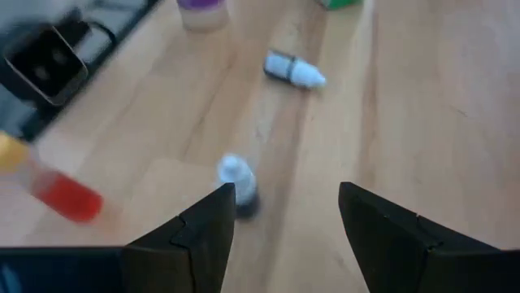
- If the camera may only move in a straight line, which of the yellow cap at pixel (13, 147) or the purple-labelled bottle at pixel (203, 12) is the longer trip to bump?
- The purple-labelled bottle.
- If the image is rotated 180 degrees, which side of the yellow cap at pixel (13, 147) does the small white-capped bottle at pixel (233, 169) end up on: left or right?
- Left.
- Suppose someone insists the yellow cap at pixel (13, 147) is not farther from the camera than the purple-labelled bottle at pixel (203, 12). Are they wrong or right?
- Right.
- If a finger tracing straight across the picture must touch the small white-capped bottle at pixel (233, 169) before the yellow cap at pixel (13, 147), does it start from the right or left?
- Right.
